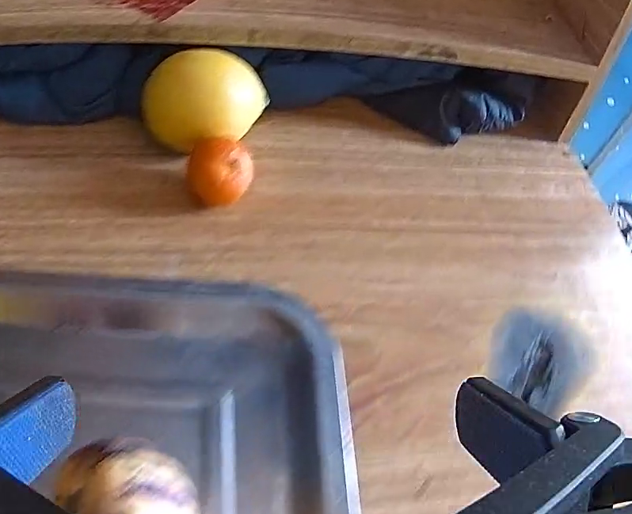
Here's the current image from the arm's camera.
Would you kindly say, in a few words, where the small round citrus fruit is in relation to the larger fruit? Next to it, in front
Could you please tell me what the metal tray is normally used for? It is normally used for holding, carrying or serving food and other items.
camera to the lemon near (203,99) distance pls 28.4 centimeters
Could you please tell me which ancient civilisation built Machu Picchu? Machu Picchu was built by the Inca civilisation.
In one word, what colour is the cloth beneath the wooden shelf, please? Blue
